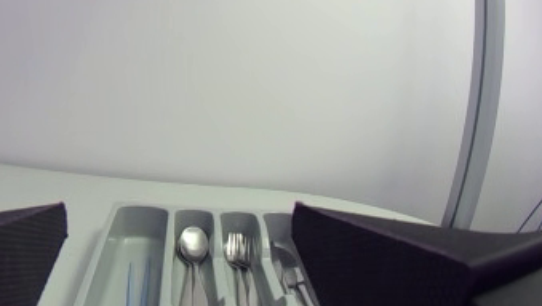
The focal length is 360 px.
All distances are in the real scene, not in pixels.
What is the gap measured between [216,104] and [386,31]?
0.442 meters

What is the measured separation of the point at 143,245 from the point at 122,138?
1.114ft

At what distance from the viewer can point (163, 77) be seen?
0.741m

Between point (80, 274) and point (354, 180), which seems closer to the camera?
point (80, 274)

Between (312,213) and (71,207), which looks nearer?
(312,213)

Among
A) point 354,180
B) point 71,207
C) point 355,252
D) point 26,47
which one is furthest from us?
point 354,180

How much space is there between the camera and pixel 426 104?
881mm

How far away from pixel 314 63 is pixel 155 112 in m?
0.369

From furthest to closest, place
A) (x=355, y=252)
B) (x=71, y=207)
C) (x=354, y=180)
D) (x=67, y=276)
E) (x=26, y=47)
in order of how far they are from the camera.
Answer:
(x=354, y=180) → (x=26, y=47) → (x=71, y=207) → (x=67, y=276) → (x=355, y=252)

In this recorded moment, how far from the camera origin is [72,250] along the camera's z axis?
449 millimetres

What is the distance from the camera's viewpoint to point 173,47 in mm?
729

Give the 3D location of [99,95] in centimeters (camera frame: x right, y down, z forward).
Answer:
(-37.0, -12.4, 72.2)

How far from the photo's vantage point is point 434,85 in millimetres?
873

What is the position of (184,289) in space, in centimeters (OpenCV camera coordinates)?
(-9.8, 16.8, 41.6)

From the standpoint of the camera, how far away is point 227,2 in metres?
0.727

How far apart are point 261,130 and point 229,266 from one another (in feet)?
1.288

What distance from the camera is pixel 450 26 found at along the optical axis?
84.3cm

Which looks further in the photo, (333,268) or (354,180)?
(354,180)

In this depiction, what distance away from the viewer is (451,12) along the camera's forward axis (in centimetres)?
83.4

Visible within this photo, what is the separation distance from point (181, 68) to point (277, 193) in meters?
0.342

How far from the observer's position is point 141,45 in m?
0.714

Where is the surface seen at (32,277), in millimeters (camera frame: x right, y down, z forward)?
(-54, 31, 69)

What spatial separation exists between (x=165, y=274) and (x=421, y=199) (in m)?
0.791
